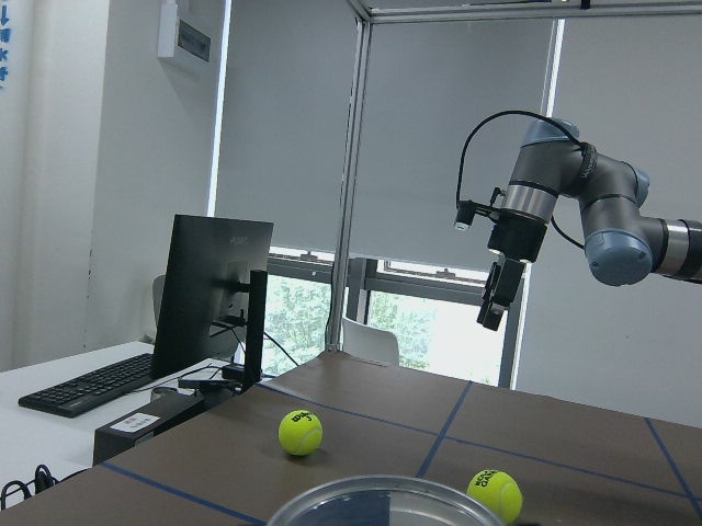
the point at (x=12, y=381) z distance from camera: 1.18 meters
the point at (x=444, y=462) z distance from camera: 0.82 meters
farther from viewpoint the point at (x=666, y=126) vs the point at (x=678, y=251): the point at (x=666, y=126)
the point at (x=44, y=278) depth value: 2.11 meters
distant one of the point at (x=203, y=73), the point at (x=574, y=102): the point at (x=203, y=73)
